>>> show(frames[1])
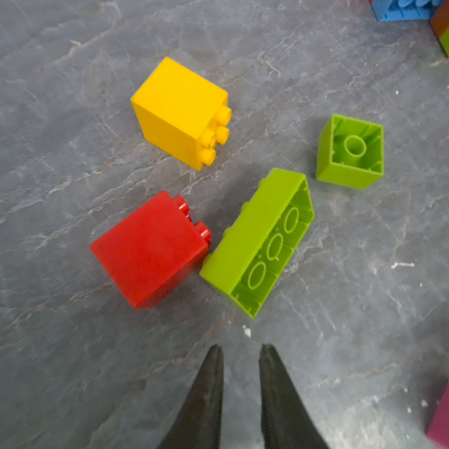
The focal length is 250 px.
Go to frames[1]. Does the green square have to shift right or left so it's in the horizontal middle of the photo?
Left.
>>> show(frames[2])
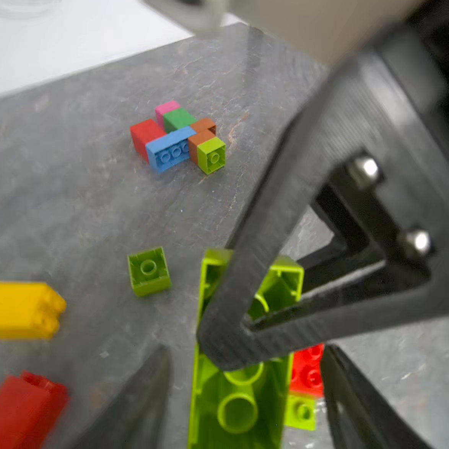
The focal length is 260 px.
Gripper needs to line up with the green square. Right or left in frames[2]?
Left.
